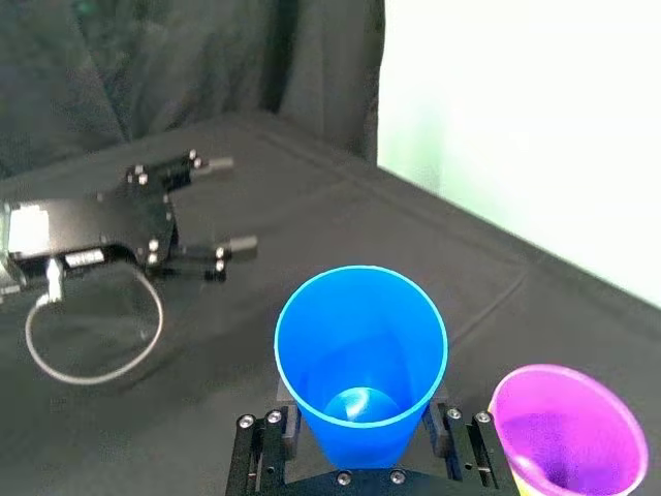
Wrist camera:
> How much distance separates the camera from the spot at (275, 394) (mm)? Format: JSON
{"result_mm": 308}
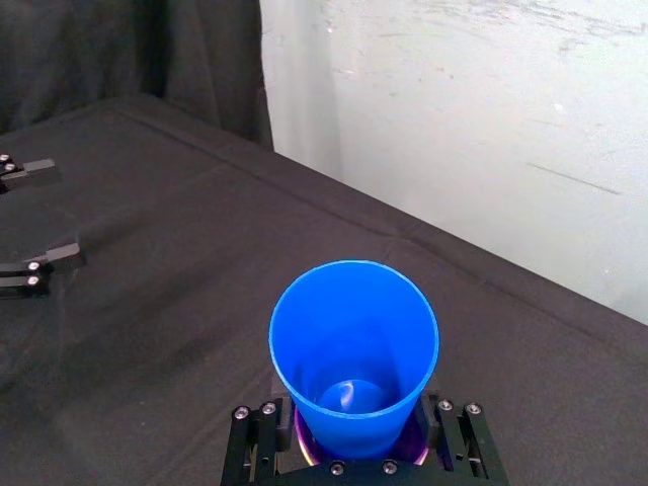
> How much distance separates the camera from the spot at (396, 286) (mm)? Format: JSON
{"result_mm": 164}
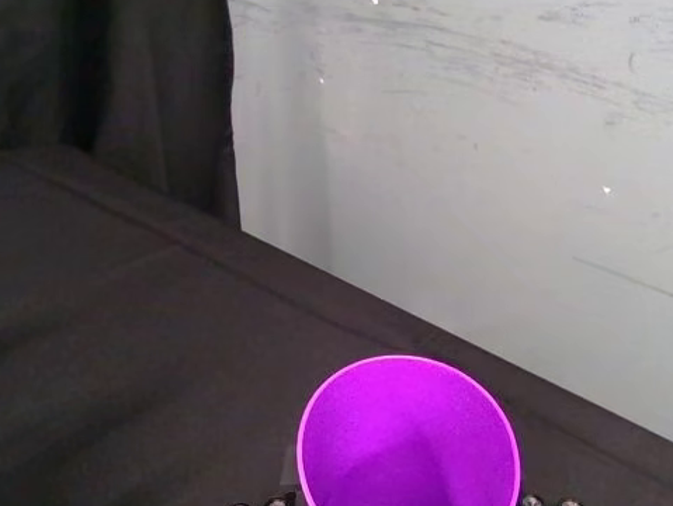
> How much distance separates the camera from the spot at (25, 433) (mm)? Format: JSON
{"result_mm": 347}
